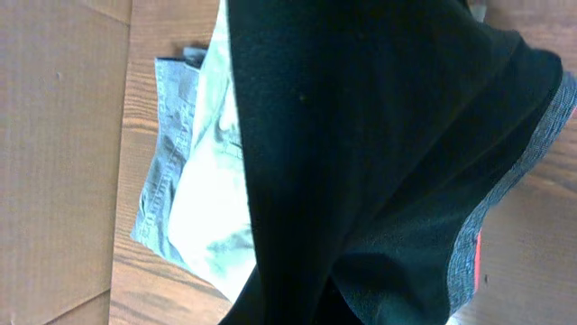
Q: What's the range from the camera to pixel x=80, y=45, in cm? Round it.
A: 34
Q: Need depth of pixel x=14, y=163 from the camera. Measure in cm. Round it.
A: 30
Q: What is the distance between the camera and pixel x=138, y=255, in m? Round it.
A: 0.41
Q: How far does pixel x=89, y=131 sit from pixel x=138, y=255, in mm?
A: 178
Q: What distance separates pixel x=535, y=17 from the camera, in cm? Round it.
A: 26
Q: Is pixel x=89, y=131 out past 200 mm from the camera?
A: Yep.
